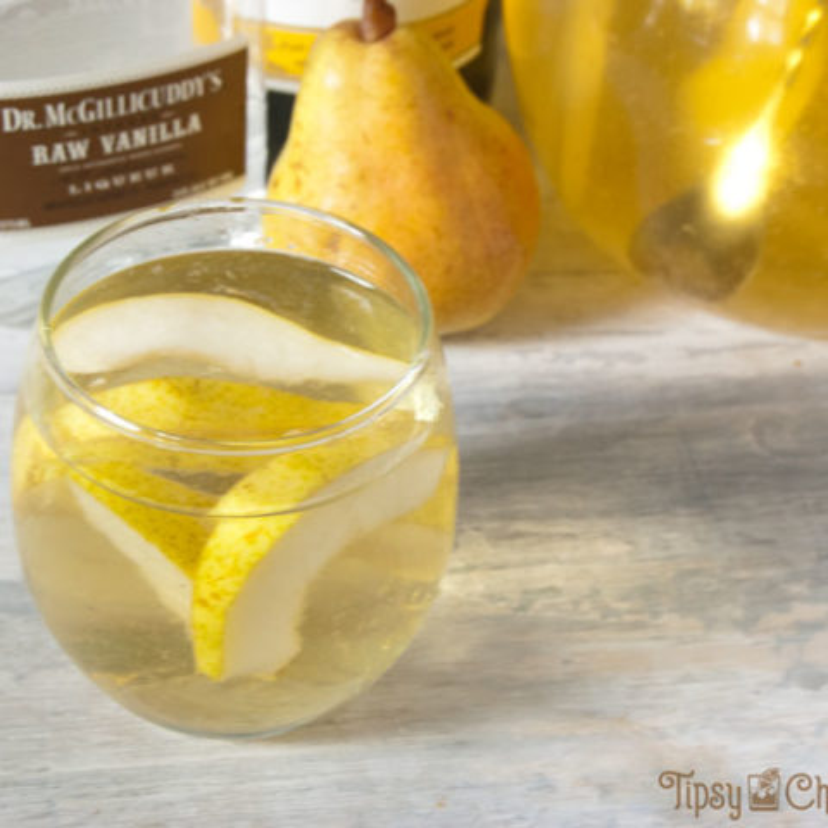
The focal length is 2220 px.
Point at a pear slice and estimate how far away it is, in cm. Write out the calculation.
Position in the image: (213, 342)
Edges: (57, 328), (402, 363)
Size in the image = sqrt((402 - 57)^2 + (363 - 328)^2) = 347 px
Physical size: about 7.4 cm
Depth = focal length * physical size / size in the image = 2220 * 7.4 / 347 = 47.3 cm
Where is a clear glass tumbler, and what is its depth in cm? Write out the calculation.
Position in the image: (235, 464)
Edges: (235, 200), (235, 733)
Size in the image = 733 - 200 = 533 px
Physical size: about 10.7 cm
Depth = focal length * physical size / size in the image = 2220 * 10.7 / 533 = 44.6 cm
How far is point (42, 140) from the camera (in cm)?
55.5
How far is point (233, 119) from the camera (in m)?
0.581
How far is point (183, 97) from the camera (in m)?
0.563
